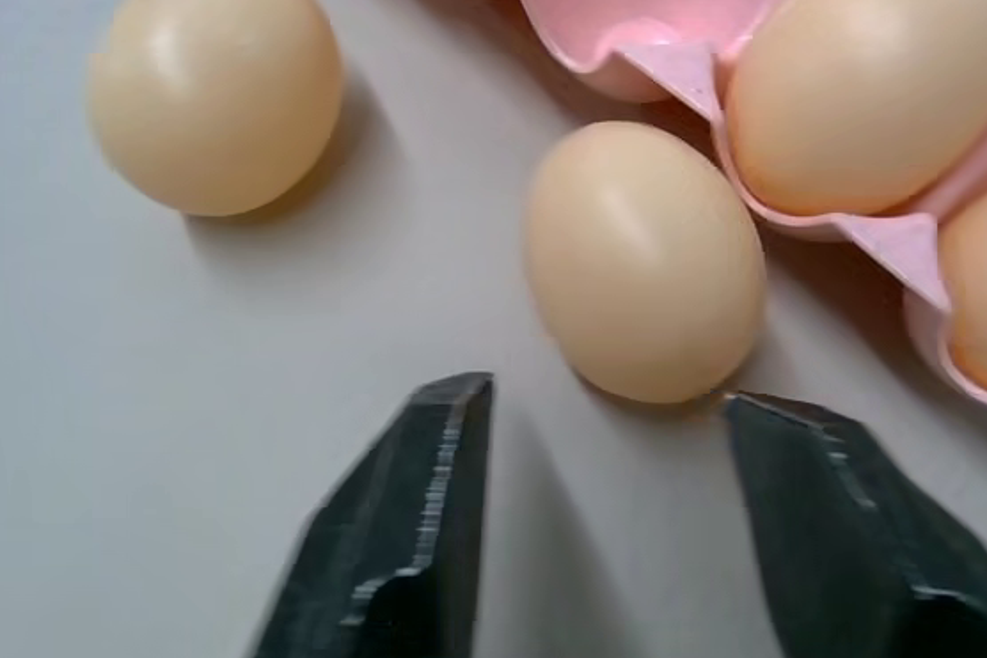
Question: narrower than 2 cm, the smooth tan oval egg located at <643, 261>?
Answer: no

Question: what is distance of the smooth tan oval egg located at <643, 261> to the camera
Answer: 4.0 in

